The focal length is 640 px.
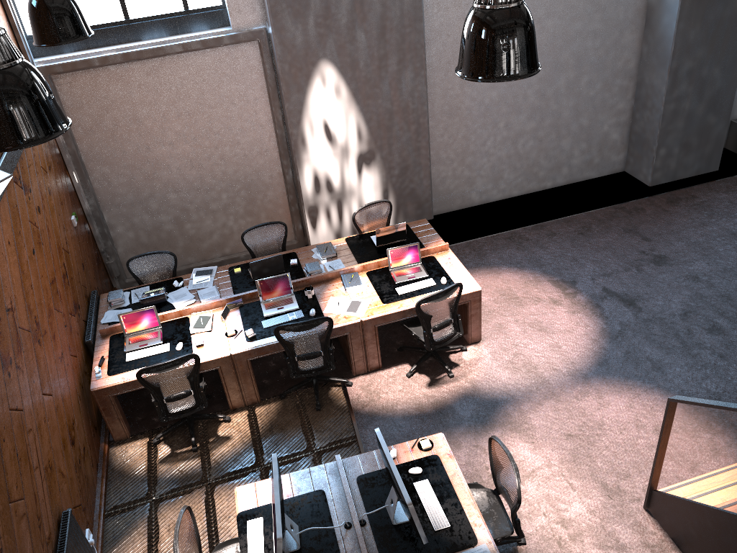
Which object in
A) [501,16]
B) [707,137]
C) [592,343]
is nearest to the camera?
[501,16]

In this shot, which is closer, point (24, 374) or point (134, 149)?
point (24, 374)

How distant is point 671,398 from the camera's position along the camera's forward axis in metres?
4.61

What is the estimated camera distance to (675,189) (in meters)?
9.83

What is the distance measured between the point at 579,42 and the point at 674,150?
7.51ft

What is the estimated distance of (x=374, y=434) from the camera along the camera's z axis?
249 inches

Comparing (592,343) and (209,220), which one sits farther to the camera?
(209,220)

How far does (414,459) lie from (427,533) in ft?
2.19

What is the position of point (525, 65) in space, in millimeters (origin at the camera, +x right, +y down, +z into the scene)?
(784, -1049, 3182)

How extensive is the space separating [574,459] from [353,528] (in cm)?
233

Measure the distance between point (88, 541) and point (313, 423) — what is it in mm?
2254

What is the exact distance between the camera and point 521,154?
32.1 ft

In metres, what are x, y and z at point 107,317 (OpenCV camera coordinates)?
(-2.92, 0.45, 7.14)

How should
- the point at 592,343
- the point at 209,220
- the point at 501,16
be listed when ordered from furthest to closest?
the point at 209,220 > the point at 592,343 > the point at 501,16

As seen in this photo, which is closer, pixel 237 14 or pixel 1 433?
pixel 1 433

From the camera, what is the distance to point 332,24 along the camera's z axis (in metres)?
7.68

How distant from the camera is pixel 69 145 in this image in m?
7.80

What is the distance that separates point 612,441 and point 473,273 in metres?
3.07

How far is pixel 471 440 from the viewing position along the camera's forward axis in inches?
241

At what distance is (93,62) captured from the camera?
740 centimetres

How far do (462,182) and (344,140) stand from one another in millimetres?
2194

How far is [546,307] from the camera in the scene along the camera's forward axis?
7.71 m

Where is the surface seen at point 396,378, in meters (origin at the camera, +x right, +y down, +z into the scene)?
(0.31, 1.11, 6.94)
